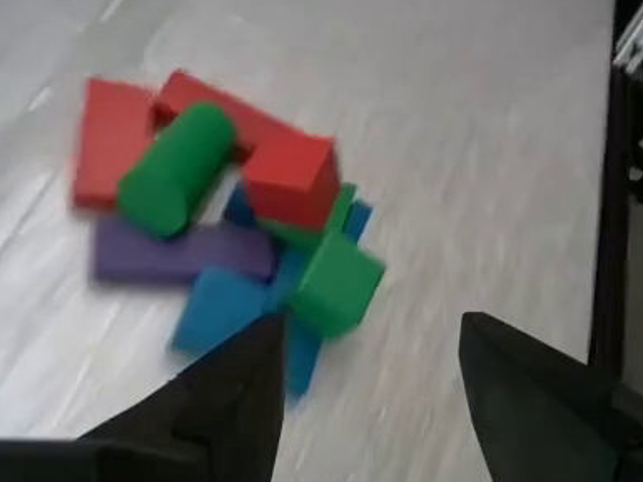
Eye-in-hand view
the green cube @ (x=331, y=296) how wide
1.1 inches
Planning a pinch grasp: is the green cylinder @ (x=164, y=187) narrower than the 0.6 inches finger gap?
no
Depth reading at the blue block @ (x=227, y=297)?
8.4 inches
